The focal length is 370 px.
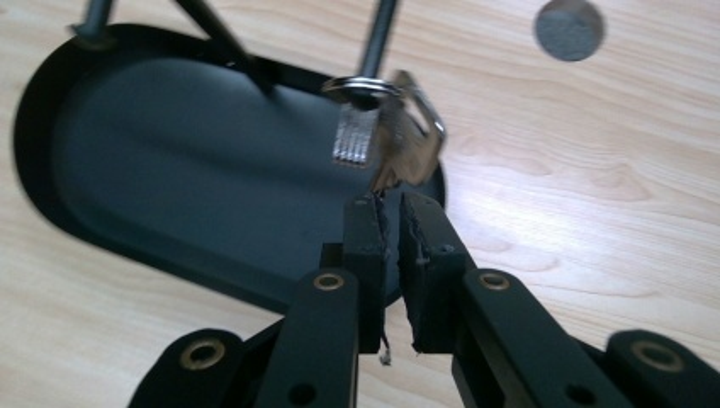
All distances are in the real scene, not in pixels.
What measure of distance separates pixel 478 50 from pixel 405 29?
0.178 ft

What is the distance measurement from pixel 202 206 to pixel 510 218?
0.700ft

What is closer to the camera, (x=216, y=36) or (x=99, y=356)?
(x=216, y=36)

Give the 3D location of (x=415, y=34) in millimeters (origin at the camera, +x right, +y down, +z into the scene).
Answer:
(40, -122, 266)

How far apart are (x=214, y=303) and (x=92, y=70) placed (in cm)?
19.5

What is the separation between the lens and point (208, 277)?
257 millimetres

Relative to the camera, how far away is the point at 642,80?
25.2 cm

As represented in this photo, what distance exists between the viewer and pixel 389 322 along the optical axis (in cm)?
24.7

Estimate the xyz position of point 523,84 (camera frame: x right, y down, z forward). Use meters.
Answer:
(0.115, -0.084, 0.257)

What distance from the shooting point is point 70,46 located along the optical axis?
251 millimetres

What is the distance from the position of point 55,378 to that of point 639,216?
41.7 cm

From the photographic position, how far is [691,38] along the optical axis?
0.832 feet

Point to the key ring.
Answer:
(364,89)

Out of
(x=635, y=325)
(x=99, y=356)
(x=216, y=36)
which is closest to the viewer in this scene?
(x=216, y=36)

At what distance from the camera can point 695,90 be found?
250 mm

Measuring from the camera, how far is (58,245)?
26.8cm

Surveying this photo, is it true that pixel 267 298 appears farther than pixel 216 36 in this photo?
Yes

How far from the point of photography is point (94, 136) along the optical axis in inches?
10.75
